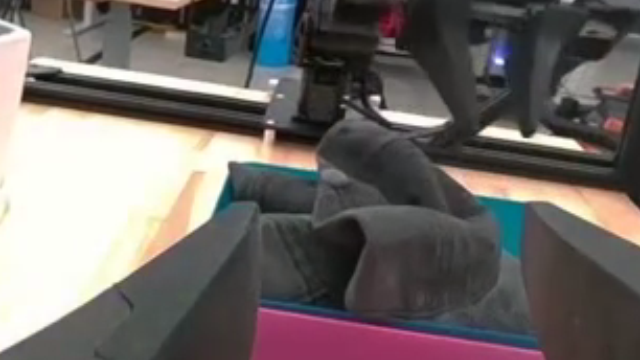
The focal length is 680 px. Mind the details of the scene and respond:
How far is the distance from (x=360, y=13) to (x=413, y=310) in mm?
373

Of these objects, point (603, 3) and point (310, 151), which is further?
point (310, 151)

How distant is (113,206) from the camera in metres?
0.581

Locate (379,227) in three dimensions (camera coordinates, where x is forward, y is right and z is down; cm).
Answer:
(37.1, 3.2, 2.5)

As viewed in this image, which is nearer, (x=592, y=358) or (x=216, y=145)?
(x=592, y=358)

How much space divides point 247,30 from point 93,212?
3.075 metres

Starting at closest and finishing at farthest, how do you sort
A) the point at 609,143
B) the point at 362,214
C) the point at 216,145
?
the point at 362,214 → the point at 216,145 → the point at 609,143

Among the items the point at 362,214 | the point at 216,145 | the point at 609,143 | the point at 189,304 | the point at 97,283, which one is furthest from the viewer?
the point at 609,143

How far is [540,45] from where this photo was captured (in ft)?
1.252

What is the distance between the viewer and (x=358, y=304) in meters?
0.373

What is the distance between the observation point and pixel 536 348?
1.198 feet

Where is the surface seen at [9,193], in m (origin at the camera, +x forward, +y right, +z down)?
(0.571, -0.259, 0.011)

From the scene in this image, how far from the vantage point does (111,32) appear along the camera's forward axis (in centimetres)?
272.6

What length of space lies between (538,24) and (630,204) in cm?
46.6

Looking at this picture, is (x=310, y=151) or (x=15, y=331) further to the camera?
(x=310, y=151)

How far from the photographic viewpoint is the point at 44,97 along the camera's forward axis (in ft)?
2.617

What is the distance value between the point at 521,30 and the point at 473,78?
54 millimetres

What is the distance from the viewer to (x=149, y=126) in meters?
0.769

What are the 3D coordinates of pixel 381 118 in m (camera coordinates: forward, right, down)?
(0.803, 0.073, -0.074)

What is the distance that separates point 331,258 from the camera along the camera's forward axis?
14.77 inches

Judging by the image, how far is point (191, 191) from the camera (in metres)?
0.629

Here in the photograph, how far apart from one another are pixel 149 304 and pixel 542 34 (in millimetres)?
356

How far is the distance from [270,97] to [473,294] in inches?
18.90
